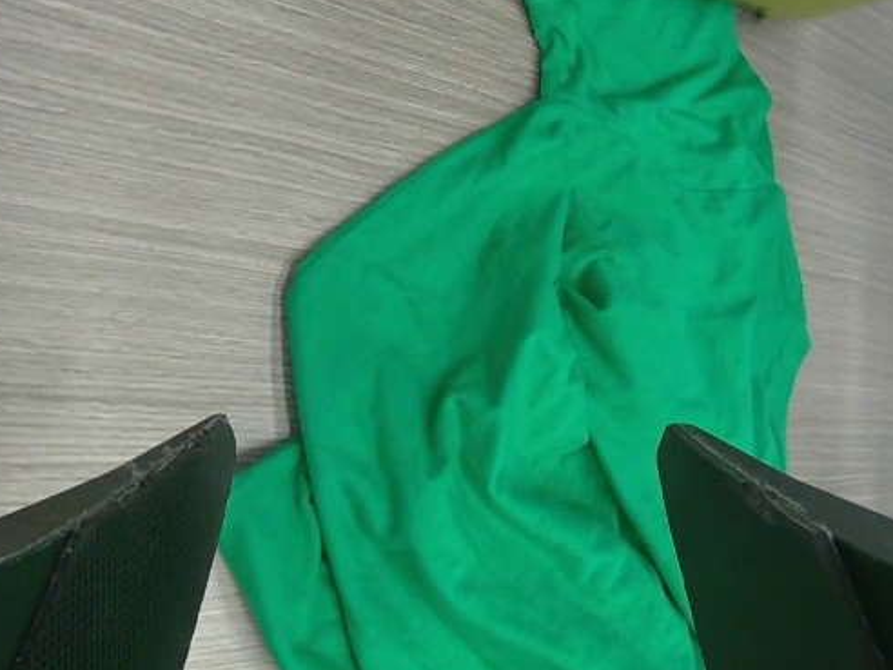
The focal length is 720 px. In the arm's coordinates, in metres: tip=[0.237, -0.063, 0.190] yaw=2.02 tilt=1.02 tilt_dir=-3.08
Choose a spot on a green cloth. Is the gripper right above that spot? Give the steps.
Green cloth: pixel (452, 558)
Going straight down, the gripper lands at: (236, 398)
Gap right in the image ~ 0.095 m
Gap up in the image ~ -0.076 m
Image right, in the arm's axes = (cos(yaw), sin(yaw)) = (cos(2.02), sin(2.02)) = (-0.434, 0.901)
Image up, in the arm's axes = (-sin(yaw), cos(yaw)) = (-0.901, -0.434)
Move = gap right * image right + gap up * image up = 0.095 * (-0.434, 0.901) + (-0.076) * (-0.901, -0.434) = (0.027, 0.119) m
Target = tip + move = (0.237, -0.063) + (0.027, 0.119) = (0.264, 0.056) m
Length of the move = sqrt(0.027**2 + 0.119**2) = 0.122 m
Lined up (within 0.02 m)? 0.122 >= 0.02, so no
